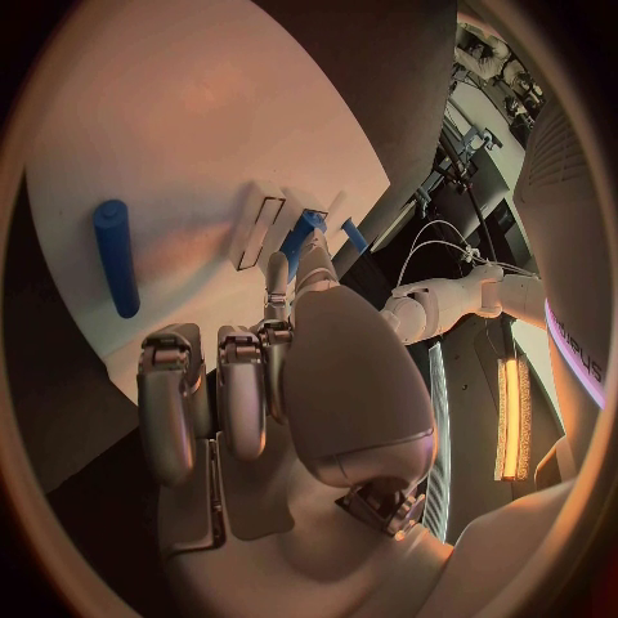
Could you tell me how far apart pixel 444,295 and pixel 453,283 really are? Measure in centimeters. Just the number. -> 5.4
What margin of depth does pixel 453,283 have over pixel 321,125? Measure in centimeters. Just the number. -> 24.4
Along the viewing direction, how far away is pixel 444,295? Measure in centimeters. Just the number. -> 32.0
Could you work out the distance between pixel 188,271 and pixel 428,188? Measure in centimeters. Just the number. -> 145.9
